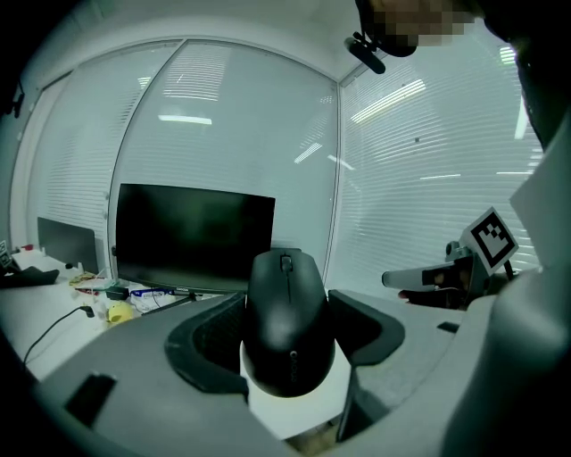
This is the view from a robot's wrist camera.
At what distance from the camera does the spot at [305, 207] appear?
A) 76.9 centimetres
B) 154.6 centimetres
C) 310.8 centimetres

A

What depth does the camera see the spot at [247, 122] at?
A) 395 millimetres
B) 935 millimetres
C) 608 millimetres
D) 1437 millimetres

C

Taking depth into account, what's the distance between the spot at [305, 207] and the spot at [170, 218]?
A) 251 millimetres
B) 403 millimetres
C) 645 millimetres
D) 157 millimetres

C

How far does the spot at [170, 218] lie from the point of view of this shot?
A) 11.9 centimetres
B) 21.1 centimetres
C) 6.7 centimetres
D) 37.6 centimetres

D

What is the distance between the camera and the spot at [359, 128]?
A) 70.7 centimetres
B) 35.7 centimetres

A

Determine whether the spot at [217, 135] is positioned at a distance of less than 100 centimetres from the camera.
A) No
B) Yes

B

